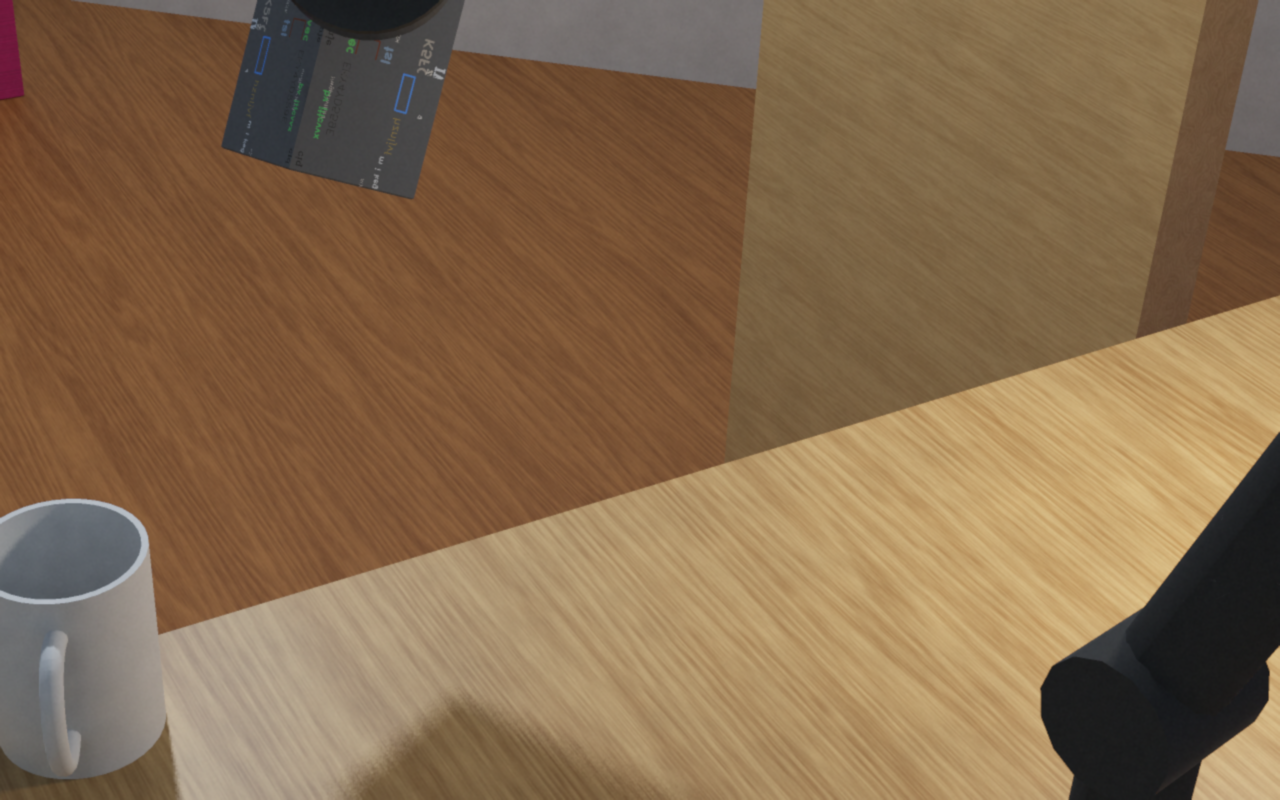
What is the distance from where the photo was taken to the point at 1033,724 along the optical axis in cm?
99.0

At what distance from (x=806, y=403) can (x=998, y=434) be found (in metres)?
1.25

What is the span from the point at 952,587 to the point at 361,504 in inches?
66.58

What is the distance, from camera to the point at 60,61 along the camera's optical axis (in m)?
3.78

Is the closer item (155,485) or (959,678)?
(959,678)

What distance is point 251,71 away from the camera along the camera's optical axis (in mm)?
969

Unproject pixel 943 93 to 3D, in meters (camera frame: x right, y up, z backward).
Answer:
(0.305, 0.308, -2.075)

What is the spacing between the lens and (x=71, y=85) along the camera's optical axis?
12.140ft

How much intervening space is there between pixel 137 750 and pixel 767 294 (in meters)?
1.60

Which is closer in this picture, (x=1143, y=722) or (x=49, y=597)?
(x=1143, y=722)

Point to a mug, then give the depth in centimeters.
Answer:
(77, 640), 88.7 centimeters

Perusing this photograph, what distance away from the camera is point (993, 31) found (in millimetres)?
1983

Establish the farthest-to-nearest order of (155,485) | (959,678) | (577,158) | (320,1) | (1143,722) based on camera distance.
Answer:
(577,158) > (155,485) > (959,678) > (320,1) > (1143,722)

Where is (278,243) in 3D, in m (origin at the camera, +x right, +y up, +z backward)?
(-0.570, 0.247, -3.253)

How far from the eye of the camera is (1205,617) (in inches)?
26.56

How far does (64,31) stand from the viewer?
389.7cm

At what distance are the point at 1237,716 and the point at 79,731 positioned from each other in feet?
1.63

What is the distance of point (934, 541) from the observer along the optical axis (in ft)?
3.64
